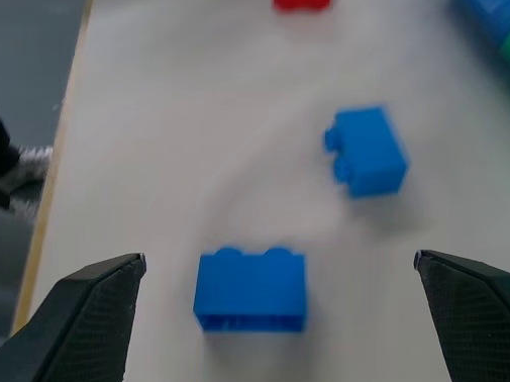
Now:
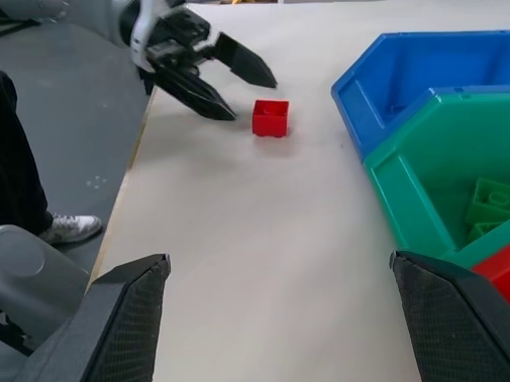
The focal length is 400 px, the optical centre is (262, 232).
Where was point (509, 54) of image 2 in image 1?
out of view
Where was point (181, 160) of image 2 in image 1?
[154, 56]
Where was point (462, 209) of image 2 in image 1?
out of view
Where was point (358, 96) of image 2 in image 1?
out of view
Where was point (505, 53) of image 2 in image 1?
out of view
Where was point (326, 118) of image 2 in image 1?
out of view
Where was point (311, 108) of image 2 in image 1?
out of view
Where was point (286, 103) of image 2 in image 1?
out of view
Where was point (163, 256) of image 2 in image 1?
on the gripper
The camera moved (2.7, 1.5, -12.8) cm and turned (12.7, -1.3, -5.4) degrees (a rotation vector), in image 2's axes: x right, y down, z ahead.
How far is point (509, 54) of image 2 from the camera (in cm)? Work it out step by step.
In image 1: out of view, so can't triangulate
Depth ~ 35.9 cm
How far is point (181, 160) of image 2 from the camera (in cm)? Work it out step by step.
In image 1: (154, 56)
Lens distortion: small
Without the rotation = (154, 56) rotated by (-12.7, 1.3, 5.4) degrees = (183, 146)
Disparity in y = 146 - 160 = -14 px
Pixels from centre = 146 - 232 = -86 px
Depth = (focal length * move down - pixels from centre * move ahead) / disparity = (400 * 1.5 - (-86) * (-12.8)) / (-14) = (600 - 1100.8) / (-14) = -500.8 / (-14) = 35.8 cm
